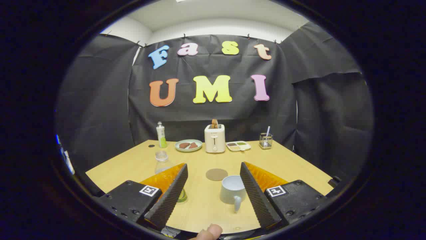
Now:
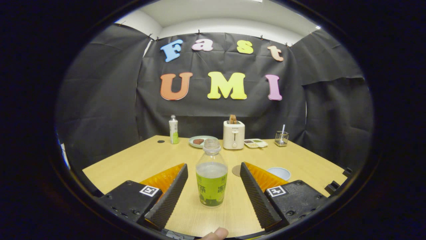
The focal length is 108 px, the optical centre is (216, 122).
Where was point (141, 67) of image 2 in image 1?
[131, 76]
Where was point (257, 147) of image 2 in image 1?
[238, 150]
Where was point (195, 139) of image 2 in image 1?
[181, 143]
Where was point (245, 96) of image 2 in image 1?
[230, 99]
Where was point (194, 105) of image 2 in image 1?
[181, 110]
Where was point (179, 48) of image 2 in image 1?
[166, 54]
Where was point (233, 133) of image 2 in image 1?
[213, 138]
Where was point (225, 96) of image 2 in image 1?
[210, 99]
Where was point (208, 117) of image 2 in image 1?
[195, 121]
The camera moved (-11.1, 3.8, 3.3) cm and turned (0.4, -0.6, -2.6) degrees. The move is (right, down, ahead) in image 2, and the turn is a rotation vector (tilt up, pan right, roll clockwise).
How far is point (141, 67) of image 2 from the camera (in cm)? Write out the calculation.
Same point in image 1: (131, 76)
Lens distortion: too large to triangulate
Depth ≈ 75.7 cm
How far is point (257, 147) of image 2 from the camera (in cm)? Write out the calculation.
Same point in image 1: (238, 150)
Lens distortion: too large to triangulate
Depth ≈ 62.3 cm
